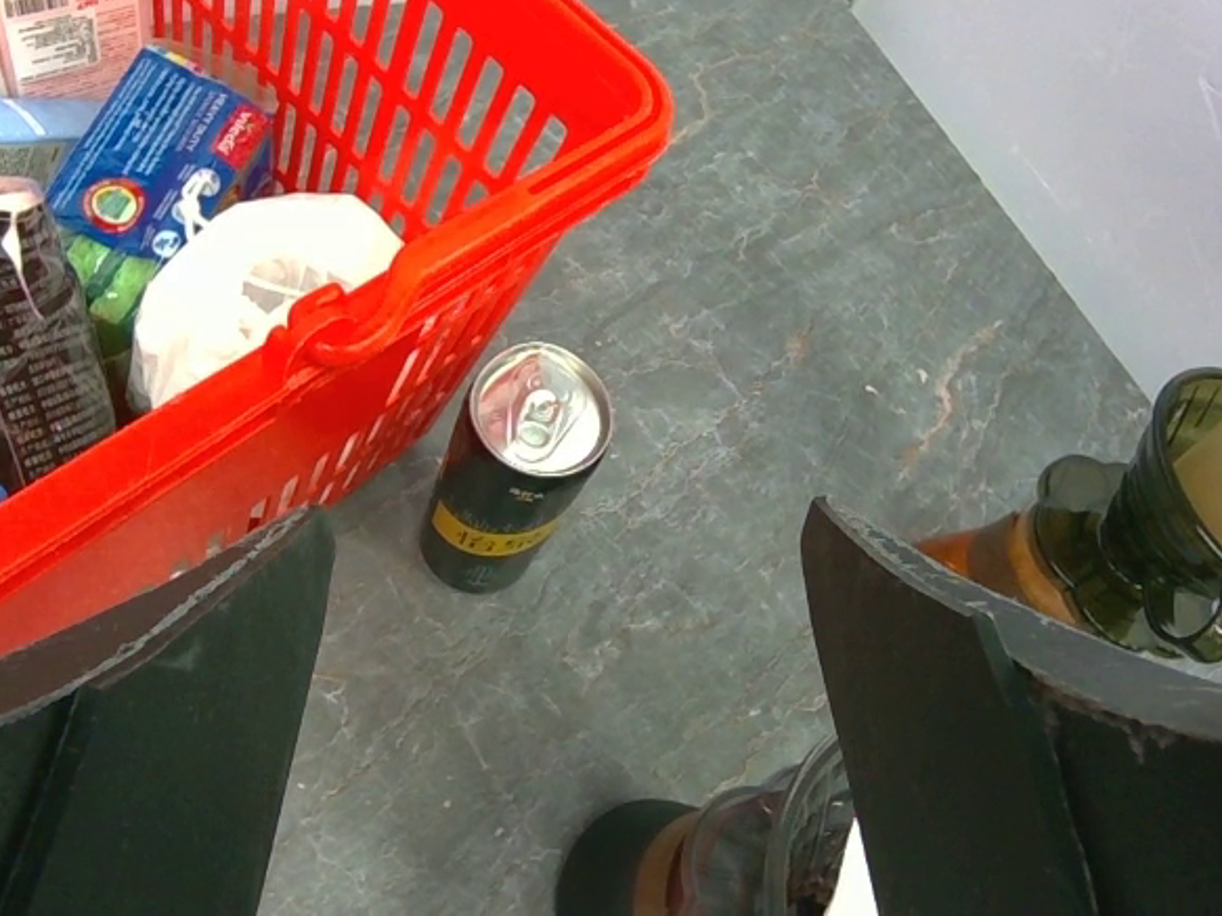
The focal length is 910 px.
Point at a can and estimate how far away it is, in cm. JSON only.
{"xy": [535, 413], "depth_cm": 33.0}
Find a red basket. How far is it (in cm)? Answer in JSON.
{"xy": [487, 141], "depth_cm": 34.2}
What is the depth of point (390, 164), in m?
0.397
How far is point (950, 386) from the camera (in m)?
0.610
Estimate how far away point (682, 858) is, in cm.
30.5
